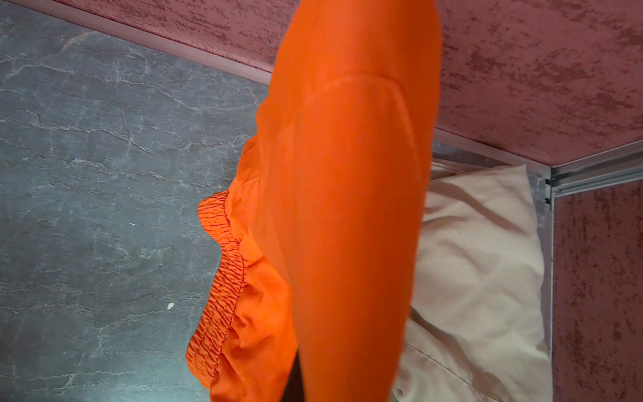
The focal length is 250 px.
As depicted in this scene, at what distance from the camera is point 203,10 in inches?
11.23

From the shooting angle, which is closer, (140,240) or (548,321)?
(140,240)

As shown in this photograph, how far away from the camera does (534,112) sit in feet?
1.003

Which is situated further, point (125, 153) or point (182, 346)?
point (125, 153)

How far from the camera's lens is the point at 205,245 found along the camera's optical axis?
0.298 m

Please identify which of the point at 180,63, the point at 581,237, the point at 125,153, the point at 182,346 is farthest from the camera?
the point at 581,237

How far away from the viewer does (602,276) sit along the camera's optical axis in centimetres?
34.5

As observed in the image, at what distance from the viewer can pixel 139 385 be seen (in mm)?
267

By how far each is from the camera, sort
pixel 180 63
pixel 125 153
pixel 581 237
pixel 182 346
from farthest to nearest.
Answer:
pixel 581 237 → pixel 180 63 → pixel 125 153 → pixel 182 346

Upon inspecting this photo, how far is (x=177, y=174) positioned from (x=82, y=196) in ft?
0.343

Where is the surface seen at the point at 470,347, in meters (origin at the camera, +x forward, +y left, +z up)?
(0.287, -0.164, -0.150)

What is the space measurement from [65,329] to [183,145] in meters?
0.218

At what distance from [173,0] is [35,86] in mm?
201

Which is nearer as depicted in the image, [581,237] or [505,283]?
[505,283]

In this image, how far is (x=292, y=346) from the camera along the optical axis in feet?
0.538

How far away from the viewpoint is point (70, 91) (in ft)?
1.004

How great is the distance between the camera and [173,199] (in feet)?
0.989

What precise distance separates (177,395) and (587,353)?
504 millimetres

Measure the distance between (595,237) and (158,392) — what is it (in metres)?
0.579

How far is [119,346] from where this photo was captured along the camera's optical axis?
0.885ft

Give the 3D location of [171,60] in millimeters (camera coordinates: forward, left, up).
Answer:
(330, 204, 179)

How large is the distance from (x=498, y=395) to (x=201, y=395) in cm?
31.1

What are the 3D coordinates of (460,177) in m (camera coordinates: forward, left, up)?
(0.301, -0.165, 0.027)
